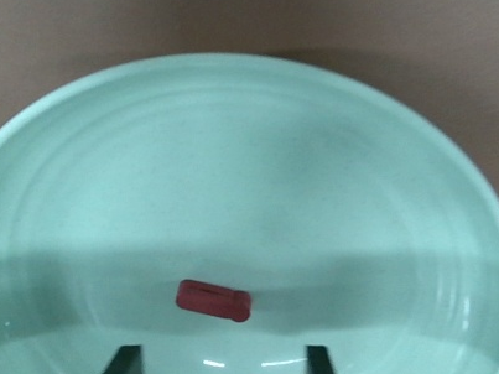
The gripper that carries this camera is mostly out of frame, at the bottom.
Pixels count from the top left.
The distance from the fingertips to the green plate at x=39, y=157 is 4 inches.
